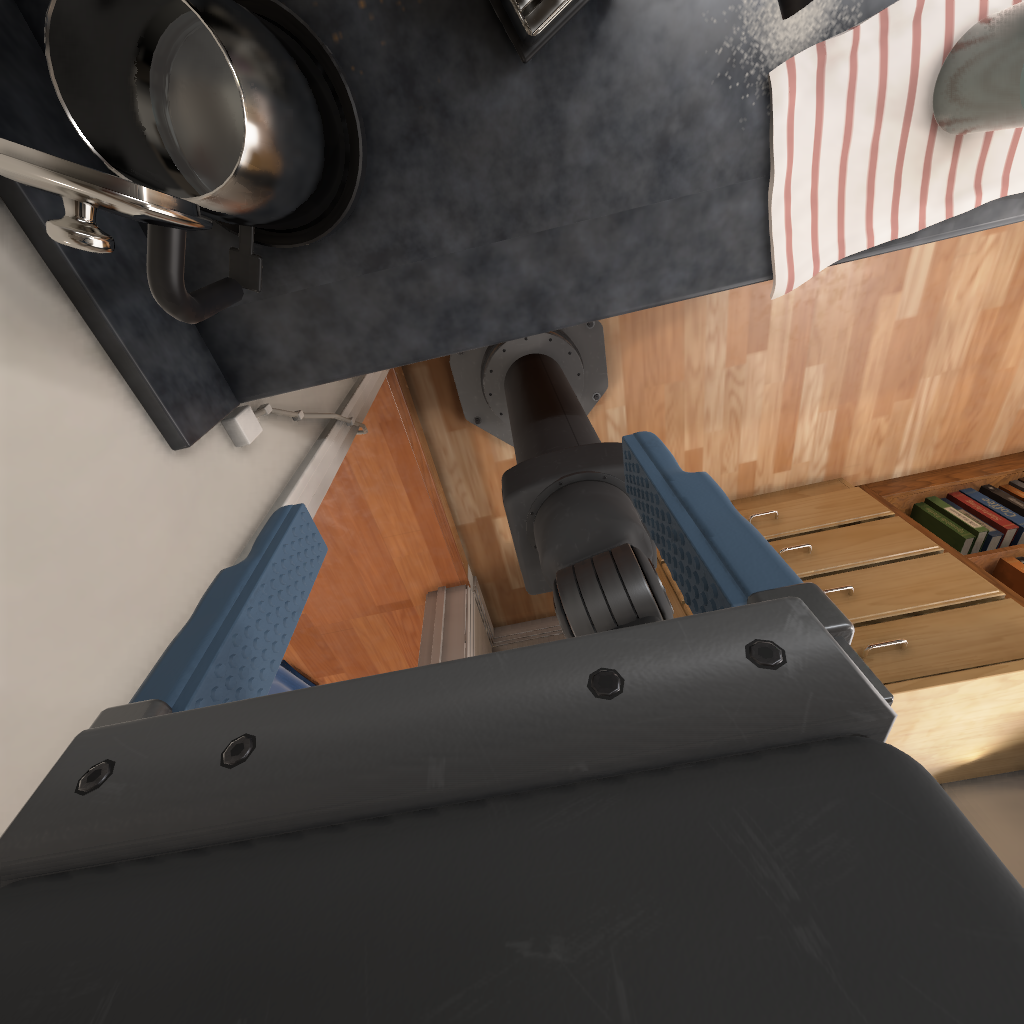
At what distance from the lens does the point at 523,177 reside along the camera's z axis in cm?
41.0

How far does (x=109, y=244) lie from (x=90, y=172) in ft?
0.105

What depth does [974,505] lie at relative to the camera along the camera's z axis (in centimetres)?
159.7

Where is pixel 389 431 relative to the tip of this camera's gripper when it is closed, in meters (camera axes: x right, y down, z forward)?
(-0.336, -0.225, 1.184)

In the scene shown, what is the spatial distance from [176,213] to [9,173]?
6.0 cm

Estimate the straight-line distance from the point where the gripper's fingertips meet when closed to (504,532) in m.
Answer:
1.593

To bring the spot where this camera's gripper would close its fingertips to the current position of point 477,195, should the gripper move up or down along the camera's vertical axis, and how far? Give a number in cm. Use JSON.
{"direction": "up", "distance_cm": 27.5}

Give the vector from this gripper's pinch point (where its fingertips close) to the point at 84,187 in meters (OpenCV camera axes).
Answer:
(-0.166, -0.132, 0.044)

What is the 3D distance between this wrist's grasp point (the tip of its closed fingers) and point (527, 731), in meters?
0.103

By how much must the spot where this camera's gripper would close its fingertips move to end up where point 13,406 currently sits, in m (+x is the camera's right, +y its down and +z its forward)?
(-0.298, -0.061, 0.139)

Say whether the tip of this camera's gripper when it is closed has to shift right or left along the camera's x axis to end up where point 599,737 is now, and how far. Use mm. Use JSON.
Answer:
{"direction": "right", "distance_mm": 25}

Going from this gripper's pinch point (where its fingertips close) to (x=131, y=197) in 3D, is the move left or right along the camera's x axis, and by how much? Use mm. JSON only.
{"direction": "left", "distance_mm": 149}

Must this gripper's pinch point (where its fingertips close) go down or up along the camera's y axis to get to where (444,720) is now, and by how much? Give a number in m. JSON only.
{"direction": "down", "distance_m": 0.033}

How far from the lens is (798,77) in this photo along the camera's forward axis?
380 mm

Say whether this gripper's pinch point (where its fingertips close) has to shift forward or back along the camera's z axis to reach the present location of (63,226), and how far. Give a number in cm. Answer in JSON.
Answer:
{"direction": "forward", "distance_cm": 5.7}

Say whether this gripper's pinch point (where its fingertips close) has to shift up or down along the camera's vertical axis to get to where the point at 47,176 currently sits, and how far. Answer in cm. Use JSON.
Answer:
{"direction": "up", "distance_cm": 13.5}

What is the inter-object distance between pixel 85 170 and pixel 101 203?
1.2 cm

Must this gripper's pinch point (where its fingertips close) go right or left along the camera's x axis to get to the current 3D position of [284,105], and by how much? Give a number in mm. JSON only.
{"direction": "left", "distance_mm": 122}

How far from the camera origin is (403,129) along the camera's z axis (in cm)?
38.7

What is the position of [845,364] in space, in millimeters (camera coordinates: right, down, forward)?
(1054, -466, 1478)
